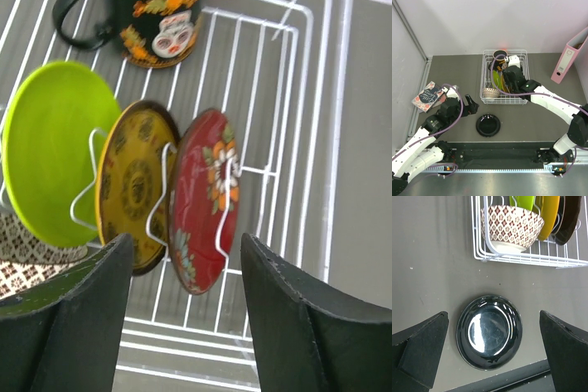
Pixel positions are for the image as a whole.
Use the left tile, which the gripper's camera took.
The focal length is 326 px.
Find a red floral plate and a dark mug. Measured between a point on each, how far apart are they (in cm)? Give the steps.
Red floral plate: at (206, 193), depth ≈ 27.9 cm
Dark mug: at (152, 28), depth ≈ 30.6 cm
Gap in the image plane ≈ 16.4 cm
Depth gap = 30.6 - 27.9 = 2.7 cm
Straight-line distance = √(gap in the image plane² + depth gap²) = √(16.4² + 2.7²) = 16.6 cm
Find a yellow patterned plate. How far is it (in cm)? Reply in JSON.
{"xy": [133, 180], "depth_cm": 27.1}
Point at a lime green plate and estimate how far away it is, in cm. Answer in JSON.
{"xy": [54, 152], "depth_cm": 24.7}
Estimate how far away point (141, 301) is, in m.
0.33
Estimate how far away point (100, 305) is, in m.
0.10
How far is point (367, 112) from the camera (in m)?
0.41
